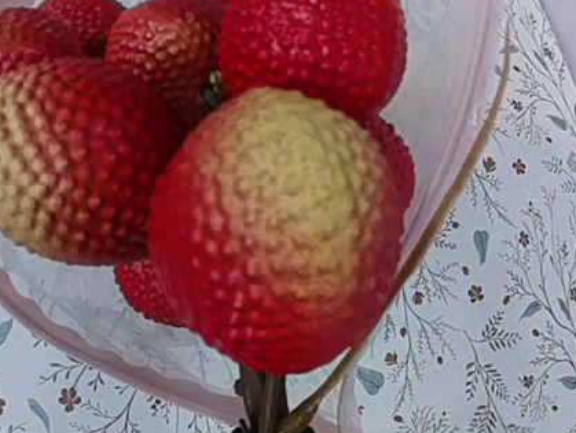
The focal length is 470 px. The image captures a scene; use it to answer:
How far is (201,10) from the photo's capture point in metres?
0.09

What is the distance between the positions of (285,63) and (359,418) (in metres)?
0.34

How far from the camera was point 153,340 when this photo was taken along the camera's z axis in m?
0.34

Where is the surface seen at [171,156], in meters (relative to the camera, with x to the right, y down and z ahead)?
(-0.018, -0.009, 0.069)

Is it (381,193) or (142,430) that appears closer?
(381,193)

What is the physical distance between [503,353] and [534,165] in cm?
19.5

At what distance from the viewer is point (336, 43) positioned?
7.2 centimetres

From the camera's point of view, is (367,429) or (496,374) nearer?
(367,429)

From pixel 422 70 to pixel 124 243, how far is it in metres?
0.43

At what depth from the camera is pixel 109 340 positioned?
33.2 cm

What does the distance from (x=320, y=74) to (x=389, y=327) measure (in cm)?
33.1

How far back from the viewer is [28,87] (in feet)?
0.19

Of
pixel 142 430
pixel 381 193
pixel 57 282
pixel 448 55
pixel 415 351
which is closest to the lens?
pixel 381 193

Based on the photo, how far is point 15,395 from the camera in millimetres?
299

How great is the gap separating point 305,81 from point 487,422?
0.41 m

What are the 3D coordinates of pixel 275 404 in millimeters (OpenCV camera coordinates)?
(-2, 36, 84)

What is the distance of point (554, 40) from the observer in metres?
0.49

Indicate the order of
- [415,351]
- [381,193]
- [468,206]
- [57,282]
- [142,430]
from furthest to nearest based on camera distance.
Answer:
[468,206] > [415,351] > [57,282] > [142,430] > [381,193]

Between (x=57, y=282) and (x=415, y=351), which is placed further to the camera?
(x=415, y=351)

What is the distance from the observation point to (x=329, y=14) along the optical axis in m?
0.07

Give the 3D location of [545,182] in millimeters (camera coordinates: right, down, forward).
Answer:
(271, -34, 442)

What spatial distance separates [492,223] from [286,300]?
0.41m

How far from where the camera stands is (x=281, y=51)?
0.237 feet
